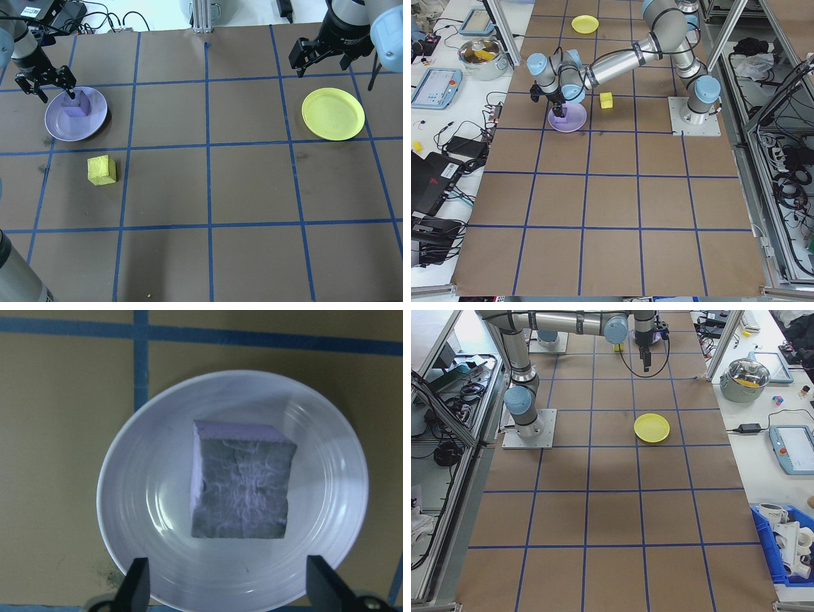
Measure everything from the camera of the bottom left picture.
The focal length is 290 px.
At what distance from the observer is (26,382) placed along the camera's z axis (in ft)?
0.675

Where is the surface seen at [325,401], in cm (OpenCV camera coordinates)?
(8.2, -4.0, 19.8)

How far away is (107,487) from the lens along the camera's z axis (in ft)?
0.688

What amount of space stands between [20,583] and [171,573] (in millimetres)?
135

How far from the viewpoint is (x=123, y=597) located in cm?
11.2

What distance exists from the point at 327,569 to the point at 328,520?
118mm

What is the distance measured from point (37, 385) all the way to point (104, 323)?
0.216ft

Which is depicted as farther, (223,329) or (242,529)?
(223,329)

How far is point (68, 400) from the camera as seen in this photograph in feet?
0.692

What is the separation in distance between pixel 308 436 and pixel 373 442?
0.059 meters

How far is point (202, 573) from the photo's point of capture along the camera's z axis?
0.254 m

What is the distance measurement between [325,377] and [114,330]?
0.155 metres

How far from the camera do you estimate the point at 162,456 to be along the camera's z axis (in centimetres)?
22.1

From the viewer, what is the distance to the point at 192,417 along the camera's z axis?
212 millimetres

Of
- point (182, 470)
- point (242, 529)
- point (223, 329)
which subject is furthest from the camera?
point (182, 470)

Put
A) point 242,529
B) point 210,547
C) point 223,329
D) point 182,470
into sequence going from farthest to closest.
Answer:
point 210,547 > point 182,470 > point 223,329 > point 242,529

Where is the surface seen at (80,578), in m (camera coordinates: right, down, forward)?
(-0.110, 0.106, 0.257)

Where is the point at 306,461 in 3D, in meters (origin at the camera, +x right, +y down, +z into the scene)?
(0.080, 0.002, 0.229)

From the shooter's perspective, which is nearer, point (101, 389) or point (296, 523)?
point (101, 389)

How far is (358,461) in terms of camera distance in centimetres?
21.1

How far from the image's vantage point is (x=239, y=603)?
0.819 ft

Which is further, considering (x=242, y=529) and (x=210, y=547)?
(x=210, y=547)

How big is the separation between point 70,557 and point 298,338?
0.254 m
